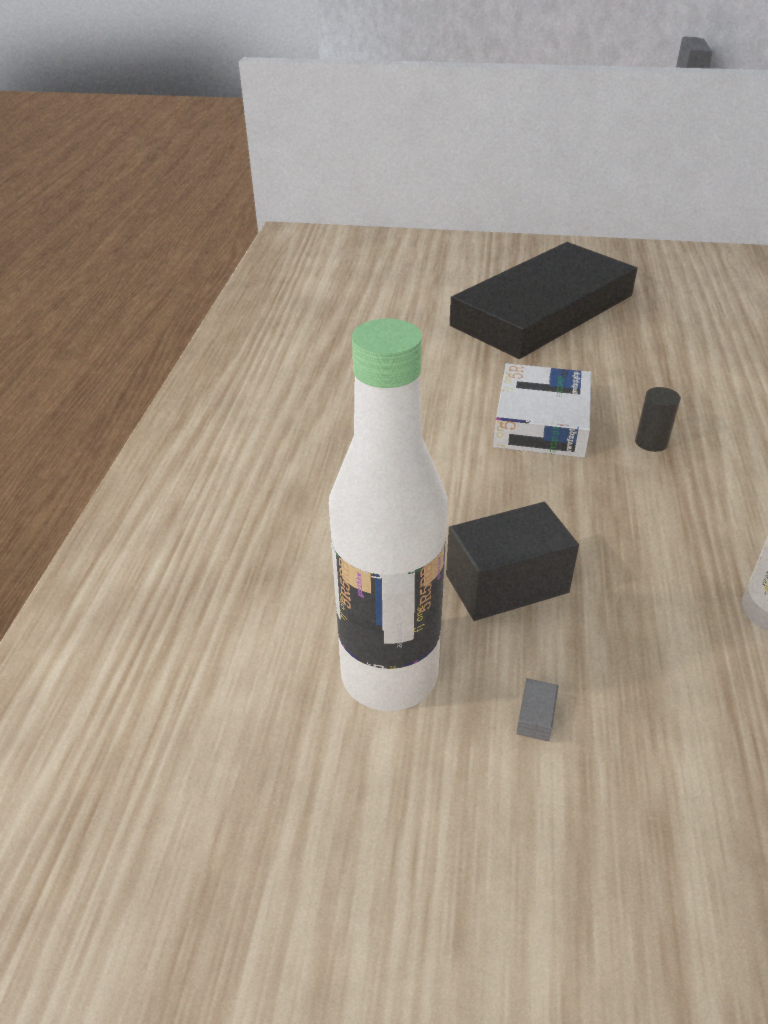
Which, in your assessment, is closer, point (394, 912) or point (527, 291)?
point (394, 912)

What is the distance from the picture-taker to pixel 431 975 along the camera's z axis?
1.226 feet

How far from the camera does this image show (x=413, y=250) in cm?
96.1

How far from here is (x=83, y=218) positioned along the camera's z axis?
3340mm

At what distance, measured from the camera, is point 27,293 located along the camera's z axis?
2843 mm

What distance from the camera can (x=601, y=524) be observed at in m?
0.60

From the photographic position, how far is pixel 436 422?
2.296 ft

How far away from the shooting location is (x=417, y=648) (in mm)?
450

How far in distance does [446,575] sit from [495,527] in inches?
2.16

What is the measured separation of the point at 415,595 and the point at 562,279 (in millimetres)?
520

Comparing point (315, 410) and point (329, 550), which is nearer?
point (329, 550)

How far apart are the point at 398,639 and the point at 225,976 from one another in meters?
0.18

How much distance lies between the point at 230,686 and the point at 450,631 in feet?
0.47

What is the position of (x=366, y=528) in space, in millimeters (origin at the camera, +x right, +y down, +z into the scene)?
(-8, 8, 390)

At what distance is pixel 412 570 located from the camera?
0.41m

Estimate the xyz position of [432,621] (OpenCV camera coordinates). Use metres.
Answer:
(0.026, 0.060, 0.446)

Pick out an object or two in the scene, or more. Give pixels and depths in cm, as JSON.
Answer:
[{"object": "box", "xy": [544, 410], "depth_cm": 66.2}, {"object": "cylinder", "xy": [657, 419], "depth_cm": 64.6}]

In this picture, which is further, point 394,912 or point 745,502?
point 745,502
